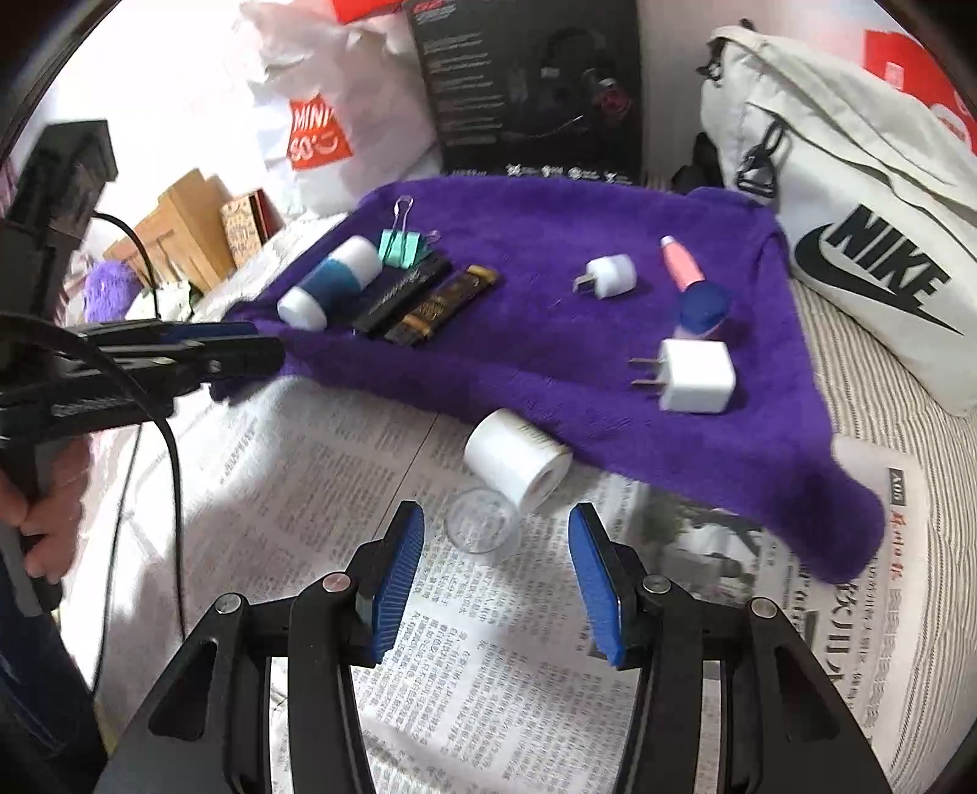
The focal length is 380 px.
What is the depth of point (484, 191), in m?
0.274
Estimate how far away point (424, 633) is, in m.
0.124
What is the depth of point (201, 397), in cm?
22.6
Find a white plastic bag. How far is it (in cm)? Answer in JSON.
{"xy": [341, 111], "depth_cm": 23.6}
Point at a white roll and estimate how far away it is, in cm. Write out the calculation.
Location: (507, 451)
Edge pixels: (478, 425), (555, 488)
Apparent span = √((555 - 478)² + (488 - 425)²) = 99 px
True span ≈ 3.8 cm
Depth = focal length × true span / apparent span = 380 × 3.8 / 99 = 14.6 cm
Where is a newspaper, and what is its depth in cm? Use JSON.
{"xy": [493, 693], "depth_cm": 10.7}
